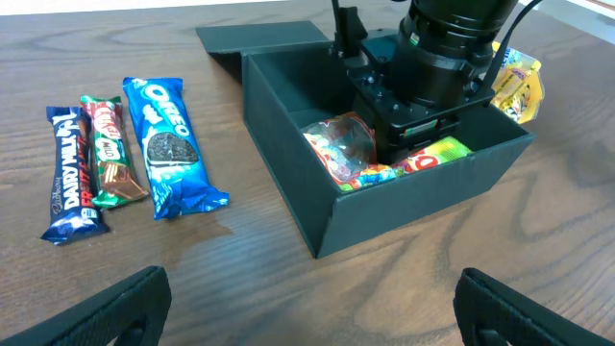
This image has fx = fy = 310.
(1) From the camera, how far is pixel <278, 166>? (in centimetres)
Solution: 27.9 centimetres
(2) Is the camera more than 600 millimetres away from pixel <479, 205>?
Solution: no
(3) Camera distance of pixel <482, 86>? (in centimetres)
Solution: 23.7 centimetres
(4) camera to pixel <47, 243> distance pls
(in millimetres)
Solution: 224 millimetres
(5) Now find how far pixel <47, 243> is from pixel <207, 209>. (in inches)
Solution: 4.5 inches
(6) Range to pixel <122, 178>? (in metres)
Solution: 0.243 metres
